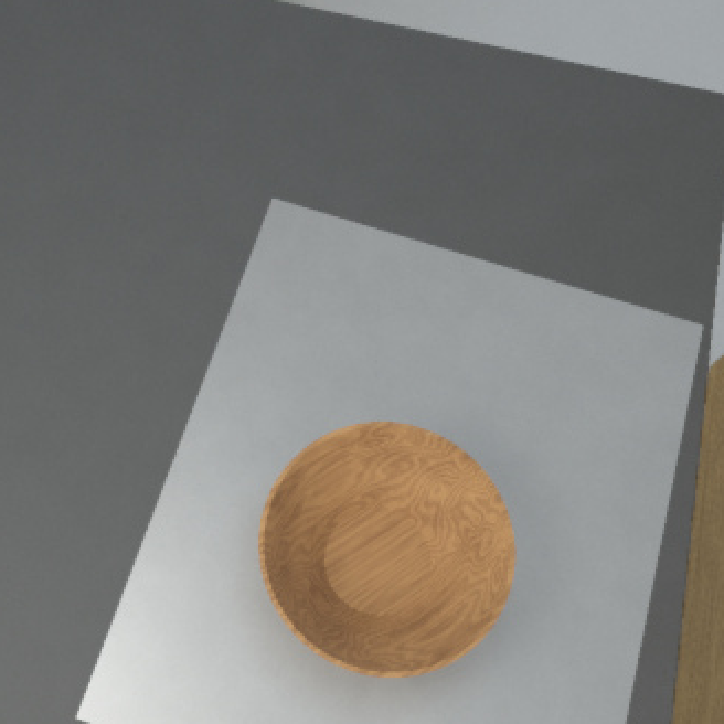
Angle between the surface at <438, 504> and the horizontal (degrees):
51
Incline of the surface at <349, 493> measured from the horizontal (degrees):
50
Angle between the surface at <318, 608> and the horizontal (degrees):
51
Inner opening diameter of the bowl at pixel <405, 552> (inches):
8.1
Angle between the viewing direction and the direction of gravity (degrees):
22
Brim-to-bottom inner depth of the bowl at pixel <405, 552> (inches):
2.9
